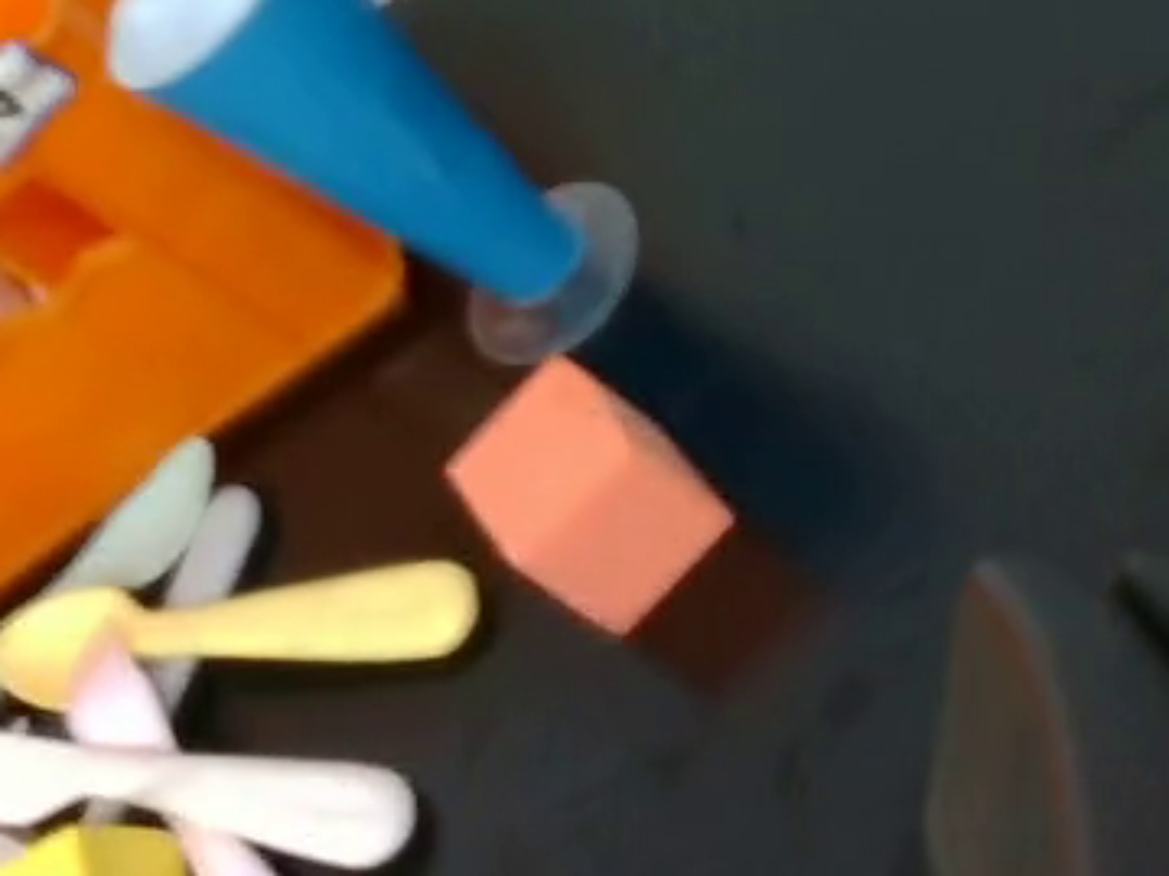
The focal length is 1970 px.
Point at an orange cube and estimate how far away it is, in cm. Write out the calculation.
Pixel: (587, 493)
Opposite edges: (495, 409), (675, 589)
Apparent size = √((675 − 495)² + (589 − 409)²) = 255 px
Actual size ≈ 5.4 cm
Depth = focal length × actual size / apparent size = 1970 × 5.4 / 255 = 41.7 cm
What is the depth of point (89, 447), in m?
0.578
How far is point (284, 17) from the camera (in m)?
0.431
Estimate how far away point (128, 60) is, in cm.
45.9
